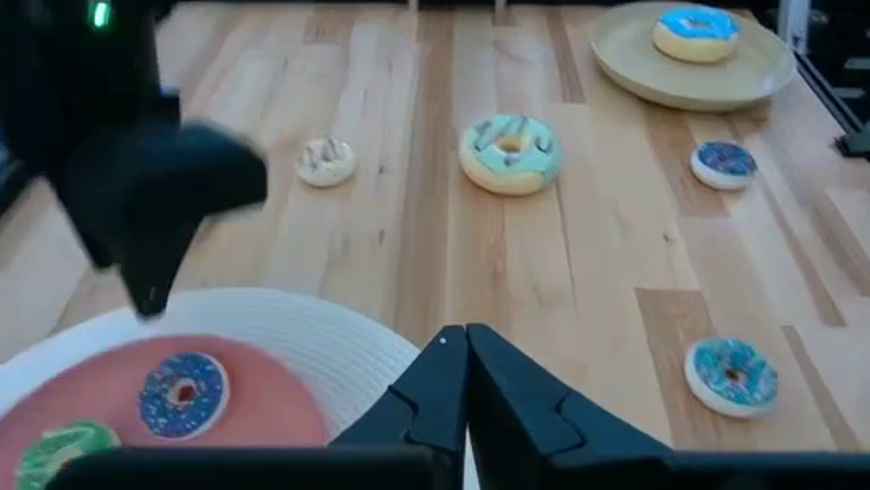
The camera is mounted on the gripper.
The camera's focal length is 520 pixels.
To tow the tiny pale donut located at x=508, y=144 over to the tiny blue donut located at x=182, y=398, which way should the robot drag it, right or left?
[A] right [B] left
B

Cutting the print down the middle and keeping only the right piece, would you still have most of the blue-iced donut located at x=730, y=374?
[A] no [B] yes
B

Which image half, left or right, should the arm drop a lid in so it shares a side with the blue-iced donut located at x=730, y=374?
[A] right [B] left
A

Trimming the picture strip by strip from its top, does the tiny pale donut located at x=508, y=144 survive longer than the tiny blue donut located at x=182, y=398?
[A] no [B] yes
A

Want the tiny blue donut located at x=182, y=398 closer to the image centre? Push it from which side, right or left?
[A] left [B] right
A

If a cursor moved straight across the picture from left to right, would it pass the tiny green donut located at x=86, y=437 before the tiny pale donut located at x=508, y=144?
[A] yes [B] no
A

